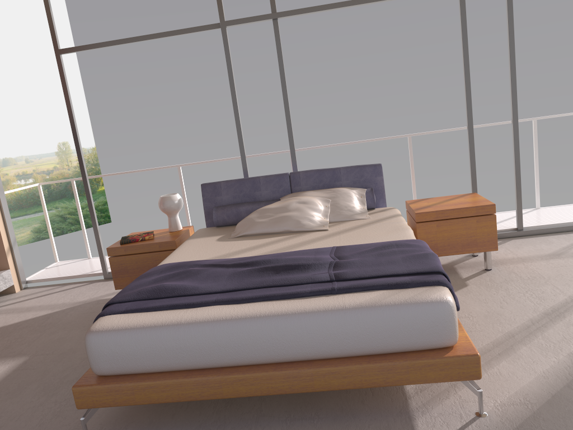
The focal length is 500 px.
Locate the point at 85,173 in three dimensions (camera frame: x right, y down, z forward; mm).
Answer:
(-2099, -436, 5192)

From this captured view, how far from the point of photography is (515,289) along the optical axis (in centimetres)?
364

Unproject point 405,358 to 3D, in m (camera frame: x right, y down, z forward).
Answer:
(0.55, 0.66, 2.28)

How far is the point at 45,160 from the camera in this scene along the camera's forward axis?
21.6 m

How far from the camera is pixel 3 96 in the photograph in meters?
20.3

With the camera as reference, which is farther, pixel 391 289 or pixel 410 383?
pixel 391 289

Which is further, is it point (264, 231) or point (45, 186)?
point (45, 186)

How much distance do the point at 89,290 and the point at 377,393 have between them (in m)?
3.56

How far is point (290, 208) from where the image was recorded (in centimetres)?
403

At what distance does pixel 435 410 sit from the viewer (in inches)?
93.5

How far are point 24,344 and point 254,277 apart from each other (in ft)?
7.46

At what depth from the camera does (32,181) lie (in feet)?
69.7

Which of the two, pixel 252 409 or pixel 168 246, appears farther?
pixel 168 246

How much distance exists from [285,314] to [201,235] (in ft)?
6.81

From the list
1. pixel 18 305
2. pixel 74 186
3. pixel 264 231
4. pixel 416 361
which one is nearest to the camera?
pixel 416 361

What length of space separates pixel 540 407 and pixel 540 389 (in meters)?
0.15

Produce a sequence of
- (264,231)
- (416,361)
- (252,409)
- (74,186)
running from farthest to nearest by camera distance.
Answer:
(74,186), (264,231), (252,409), (416,361)

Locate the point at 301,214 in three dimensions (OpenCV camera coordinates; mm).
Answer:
(123, -2, 3951)

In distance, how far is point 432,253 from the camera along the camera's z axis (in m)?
2.79

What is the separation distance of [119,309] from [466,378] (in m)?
1.78

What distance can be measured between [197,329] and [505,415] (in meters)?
1.47

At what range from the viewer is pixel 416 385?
8.54 ft

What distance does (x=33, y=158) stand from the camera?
21252 mm
